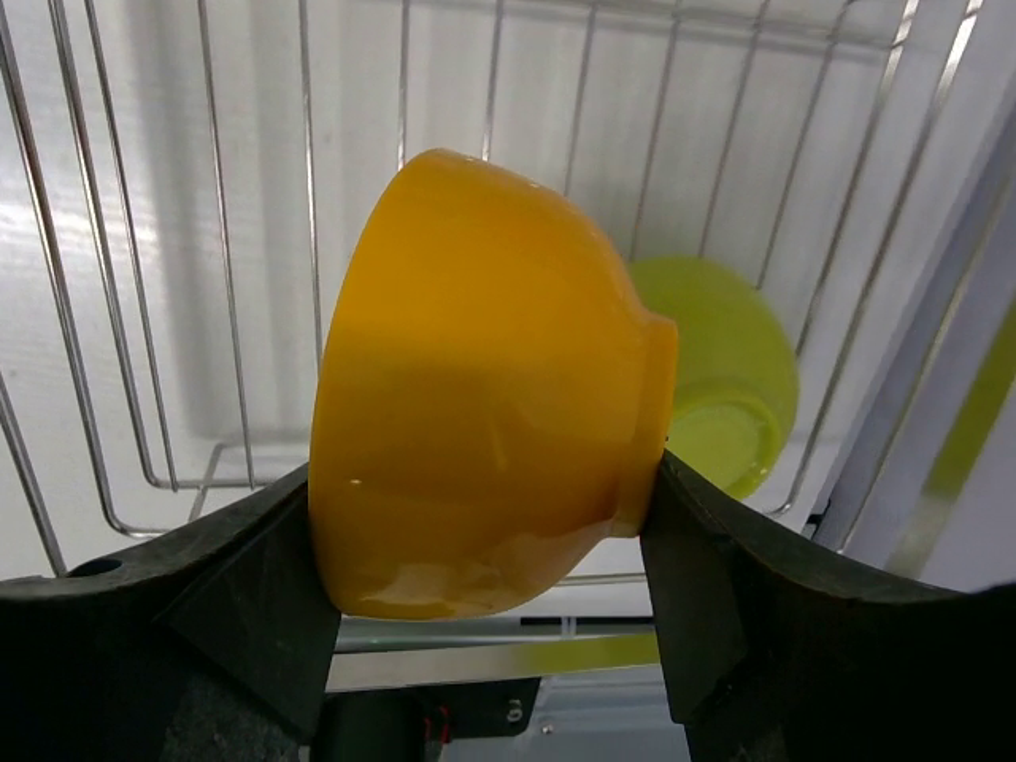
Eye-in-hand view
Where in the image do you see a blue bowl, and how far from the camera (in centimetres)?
This photo doesn't show any blue bowl.
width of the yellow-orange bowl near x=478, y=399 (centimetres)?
I'd say 6.5cm.
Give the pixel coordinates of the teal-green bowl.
I don't see a teal-green bowl.
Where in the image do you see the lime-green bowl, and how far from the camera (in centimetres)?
x=723, y=383, 21.8cm
